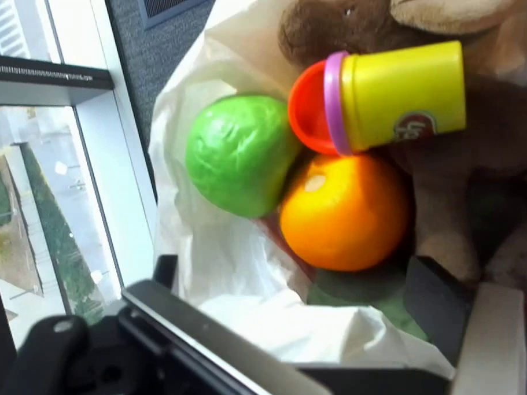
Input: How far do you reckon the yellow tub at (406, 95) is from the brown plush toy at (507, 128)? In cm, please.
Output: approx. 5.8 cm
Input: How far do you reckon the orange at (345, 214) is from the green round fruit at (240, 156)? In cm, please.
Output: approx. 6.9 cm
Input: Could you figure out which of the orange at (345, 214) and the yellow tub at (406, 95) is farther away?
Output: the orange
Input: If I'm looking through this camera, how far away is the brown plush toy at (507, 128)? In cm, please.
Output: approx. 20.2 cm
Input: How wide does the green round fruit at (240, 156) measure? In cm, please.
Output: approx. 6.9 cm
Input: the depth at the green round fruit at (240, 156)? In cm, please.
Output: approx. 25.1 cm
